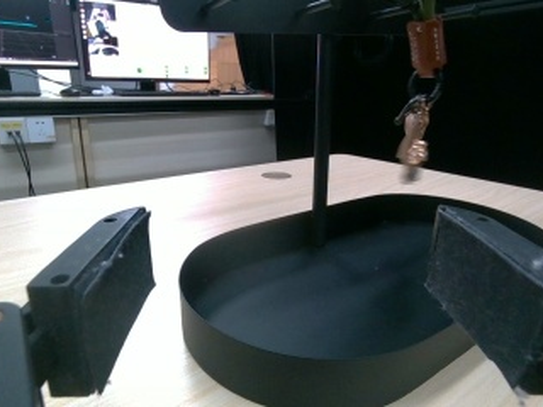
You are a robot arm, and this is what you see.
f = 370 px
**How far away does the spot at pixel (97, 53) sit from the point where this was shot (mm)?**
About 1579 millimetres

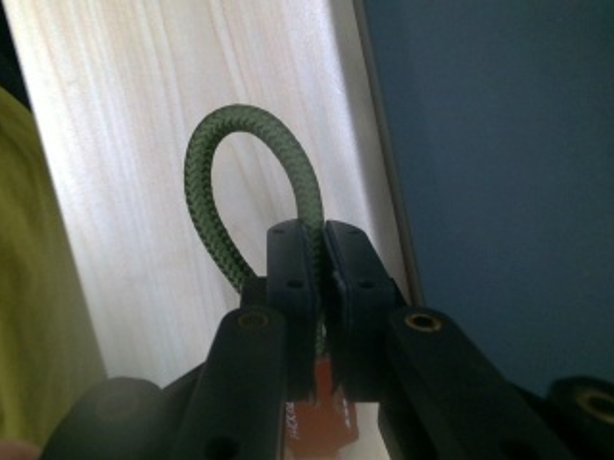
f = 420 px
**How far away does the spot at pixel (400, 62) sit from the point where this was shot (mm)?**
About 156 millimetres

